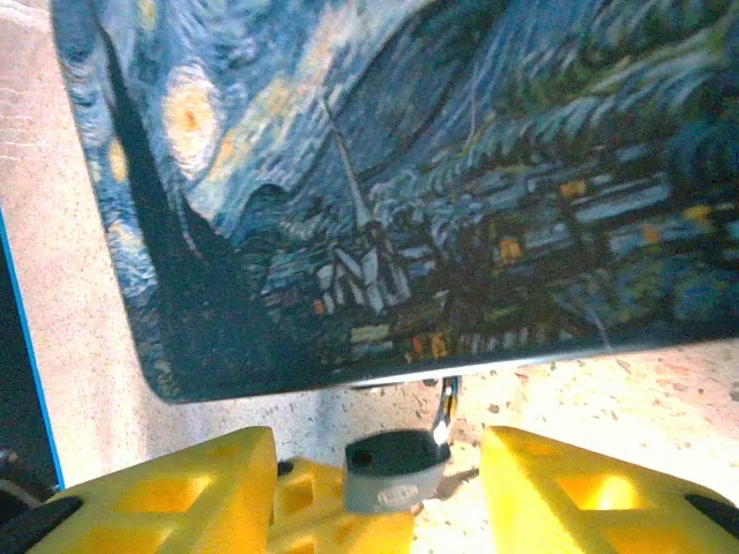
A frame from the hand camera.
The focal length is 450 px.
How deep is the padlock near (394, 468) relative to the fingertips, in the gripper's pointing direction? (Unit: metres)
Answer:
0.005 m.
